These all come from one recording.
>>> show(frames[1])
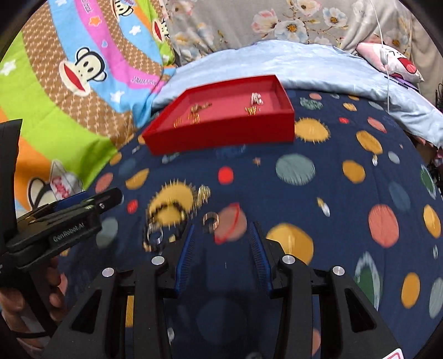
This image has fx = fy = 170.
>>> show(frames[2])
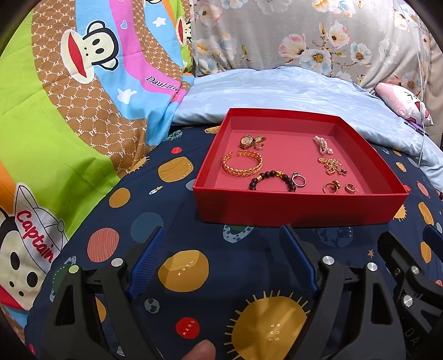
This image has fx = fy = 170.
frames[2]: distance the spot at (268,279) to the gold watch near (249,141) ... 21.5 centimeters
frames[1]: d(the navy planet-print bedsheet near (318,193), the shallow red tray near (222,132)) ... 15.1 centimeters
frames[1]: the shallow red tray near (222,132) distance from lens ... 23.5 centimeters
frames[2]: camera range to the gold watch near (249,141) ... 27.7 centimeters
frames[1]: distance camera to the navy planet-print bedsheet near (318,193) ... 16.7 centimeters
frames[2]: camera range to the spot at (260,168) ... 23.8 centimeters
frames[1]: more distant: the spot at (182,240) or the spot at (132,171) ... The spot at (132,171)
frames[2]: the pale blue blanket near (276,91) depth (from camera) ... 49.7 centimeters
